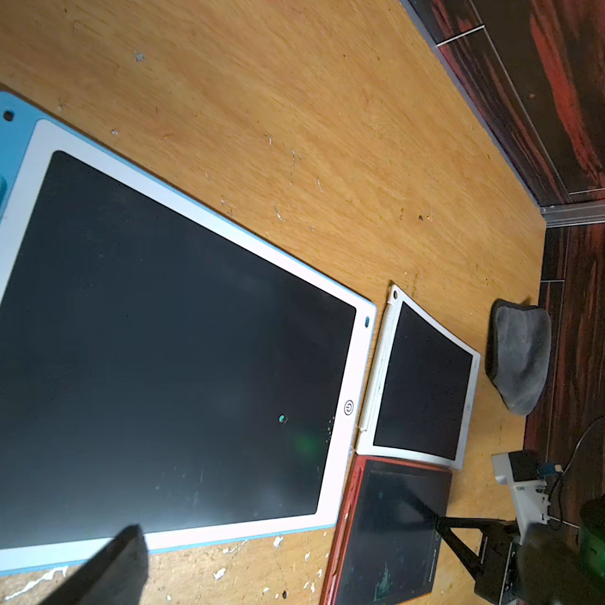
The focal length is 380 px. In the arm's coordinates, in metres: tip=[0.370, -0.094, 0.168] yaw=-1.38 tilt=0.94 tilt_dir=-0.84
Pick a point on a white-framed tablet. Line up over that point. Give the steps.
White-framed tablet: at (423, 376)
Going straight down, the gripper lands at: (98, 424)
Gap right in the image: about 0.342 m
Gap up in the image: about -0.018 m (as if seen from straight overhead; perspective puts the point's pixel above the landing spot)
Image right, in the arm's axes = (cos(yaw), sin(yaw)) = (cos(-1.38), sin(-1.38)) = (0.190, -0.982)
Image up, in the arm's axes = (-sin(yaw), cos(yaw)) = (0.982, 0.190)
Move = gap right * image right + gap up * image up = 0.342 * (0.190, -0.982) + (-0.018) * (0.982, 0.190) = (0.047, -0.339) m
Target = tip + move = (0.370, -0.094) + (0.047, -0.339) = (0.417, -0.433) m
Length of the move = sqrt(0.047^2 + (-0.339)^2) = 0.342 m
Lined up before moving (within 0.02 m)? 0.342 >= 0.02, so no
